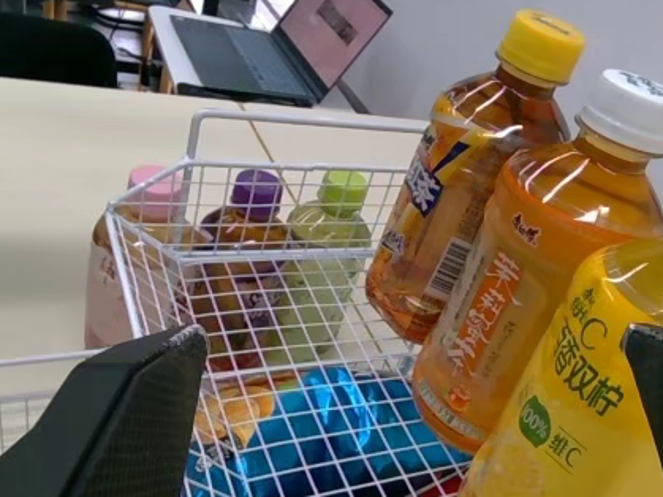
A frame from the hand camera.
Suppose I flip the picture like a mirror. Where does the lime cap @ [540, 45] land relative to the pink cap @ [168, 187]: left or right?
left
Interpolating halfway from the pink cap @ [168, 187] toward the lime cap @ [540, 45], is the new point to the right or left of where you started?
right
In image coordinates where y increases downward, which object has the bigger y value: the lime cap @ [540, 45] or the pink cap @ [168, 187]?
the pink cap
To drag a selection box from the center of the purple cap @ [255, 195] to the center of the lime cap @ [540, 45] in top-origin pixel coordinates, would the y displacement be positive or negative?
negative
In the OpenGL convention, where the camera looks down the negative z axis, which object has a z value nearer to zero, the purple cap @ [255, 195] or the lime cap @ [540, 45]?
the lime cap
